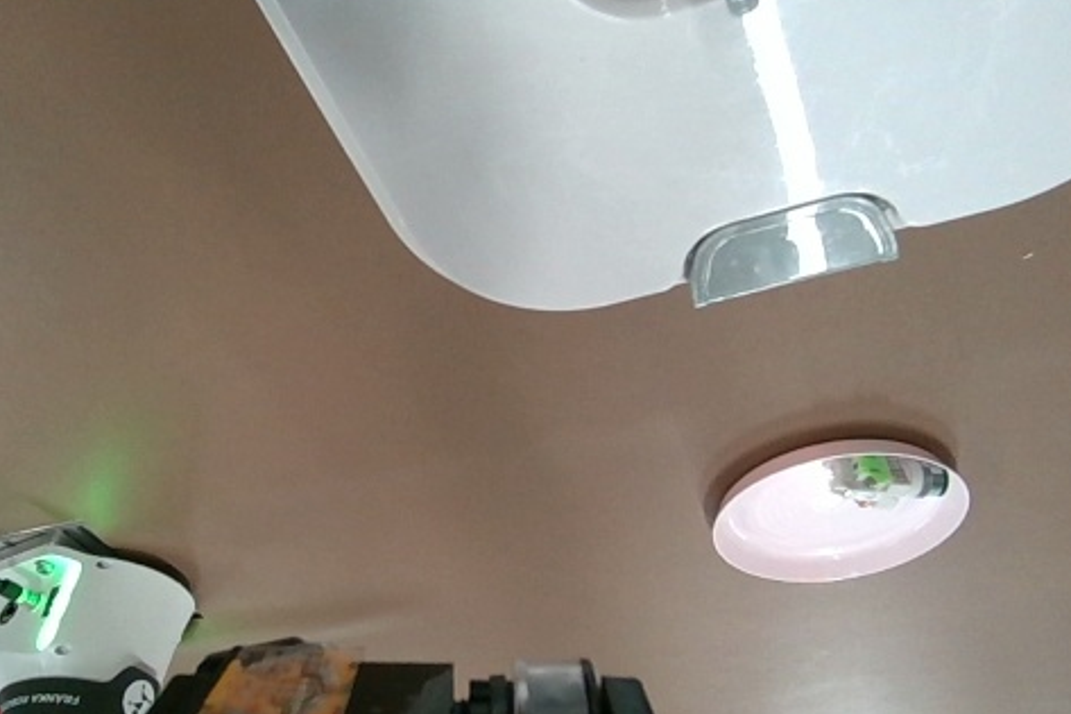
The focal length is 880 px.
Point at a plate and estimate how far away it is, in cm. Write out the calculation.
Position in the image: (847, 508)
Endpoints: (714, 531), (967, 489)
Span in pixels = √((967 - 714)² + (531 - 489)²) = 256 px
Real span ≈ 17.7 cm
Distance from the camera = focal length × real span / span in pixels = 880 × 17.7 / 256 = 60.8 cm
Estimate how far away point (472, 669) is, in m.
0.94
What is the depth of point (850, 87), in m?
0.24
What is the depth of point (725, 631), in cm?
84.5
